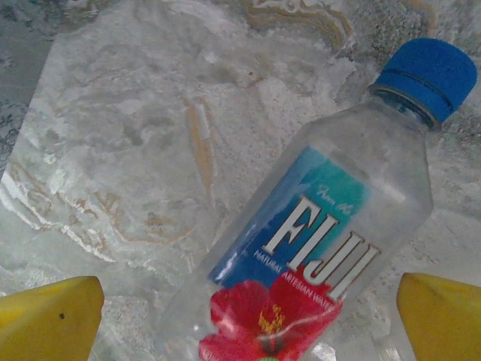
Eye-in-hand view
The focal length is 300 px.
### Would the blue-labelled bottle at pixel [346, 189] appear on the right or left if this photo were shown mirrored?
left

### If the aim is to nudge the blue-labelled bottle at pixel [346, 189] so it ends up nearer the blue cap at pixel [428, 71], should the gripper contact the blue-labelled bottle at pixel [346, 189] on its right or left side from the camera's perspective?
left

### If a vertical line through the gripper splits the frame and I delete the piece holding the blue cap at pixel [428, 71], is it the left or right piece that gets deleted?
right

